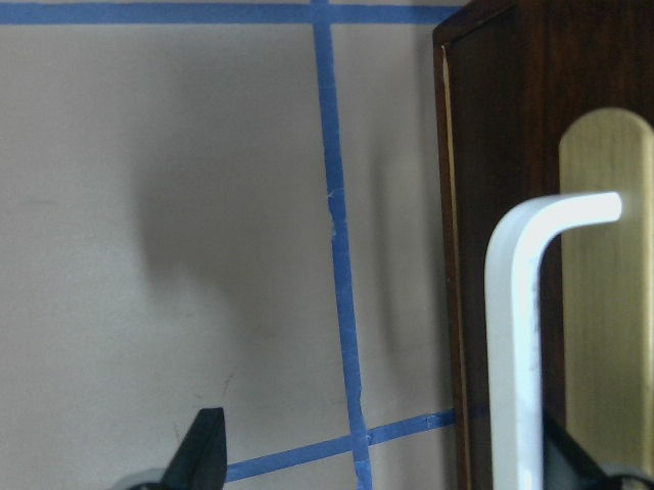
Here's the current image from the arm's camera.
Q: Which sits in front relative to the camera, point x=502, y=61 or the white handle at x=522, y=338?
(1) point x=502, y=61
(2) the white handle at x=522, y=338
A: (2) the white handle at x=522, y=338
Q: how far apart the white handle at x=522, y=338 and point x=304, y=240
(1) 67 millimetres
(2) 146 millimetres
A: (2) 146 millimetres
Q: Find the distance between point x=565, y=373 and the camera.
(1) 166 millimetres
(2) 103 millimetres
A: (1) 166 millimetres
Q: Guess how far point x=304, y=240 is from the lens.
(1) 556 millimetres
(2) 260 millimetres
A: (2) 260 millimetres
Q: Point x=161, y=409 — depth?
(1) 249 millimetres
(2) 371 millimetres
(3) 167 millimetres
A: (1) 249 millimetres
